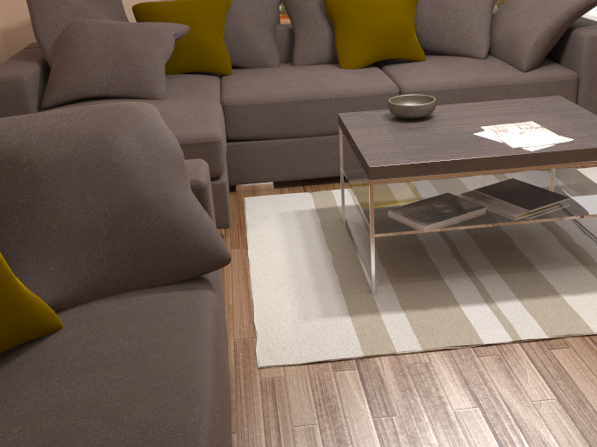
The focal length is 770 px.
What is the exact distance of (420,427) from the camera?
7.77ft

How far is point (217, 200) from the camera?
3765mm

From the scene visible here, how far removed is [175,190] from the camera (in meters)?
2.19

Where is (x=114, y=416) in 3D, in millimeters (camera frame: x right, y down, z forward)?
(-379, 397, 1574)

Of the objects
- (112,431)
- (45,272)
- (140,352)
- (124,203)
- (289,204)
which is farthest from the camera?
(289,204)

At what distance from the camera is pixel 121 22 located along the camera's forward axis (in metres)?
4.42

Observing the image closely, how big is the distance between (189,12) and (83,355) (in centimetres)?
346

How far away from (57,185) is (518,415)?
154 centimetres

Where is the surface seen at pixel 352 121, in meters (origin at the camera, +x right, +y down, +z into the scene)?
(0.25, -0.48, 3.62)

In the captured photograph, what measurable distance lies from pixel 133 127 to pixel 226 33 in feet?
9.42

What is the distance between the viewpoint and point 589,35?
14.1 feet

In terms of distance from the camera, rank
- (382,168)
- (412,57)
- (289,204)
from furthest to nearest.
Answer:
(412,57)
(289,204)
(382,168)

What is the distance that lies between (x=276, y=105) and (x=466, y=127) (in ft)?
4.05

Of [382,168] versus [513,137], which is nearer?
[382,168]

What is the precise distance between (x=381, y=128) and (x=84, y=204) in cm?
175

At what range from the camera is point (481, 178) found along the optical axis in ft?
11.9

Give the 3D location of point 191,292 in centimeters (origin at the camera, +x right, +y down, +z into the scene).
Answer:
(-29, 19, 209)

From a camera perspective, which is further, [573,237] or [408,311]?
[573,237]

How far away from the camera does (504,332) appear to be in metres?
2.85

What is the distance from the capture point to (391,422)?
2401 millimetres

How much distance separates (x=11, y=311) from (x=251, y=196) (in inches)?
107

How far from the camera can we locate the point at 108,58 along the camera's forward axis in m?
4.20

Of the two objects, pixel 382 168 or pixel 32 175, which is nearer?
pixel 32 175
